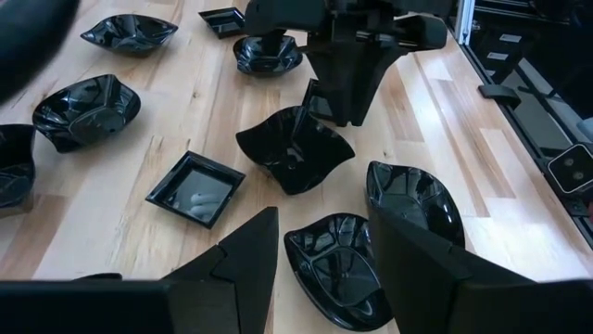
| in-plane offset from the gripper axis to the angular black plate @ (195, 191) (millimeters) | left 104, down 55 |
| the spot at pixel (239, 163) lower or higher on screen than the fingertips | higher |
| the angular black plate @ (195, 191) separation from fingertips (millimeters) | 191 |
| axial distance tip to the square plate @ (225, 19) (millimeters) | 400 |
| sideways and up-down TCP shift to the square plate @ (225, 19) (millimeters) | left 121, up 114 |
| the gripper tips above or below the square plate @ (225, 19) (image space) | below |
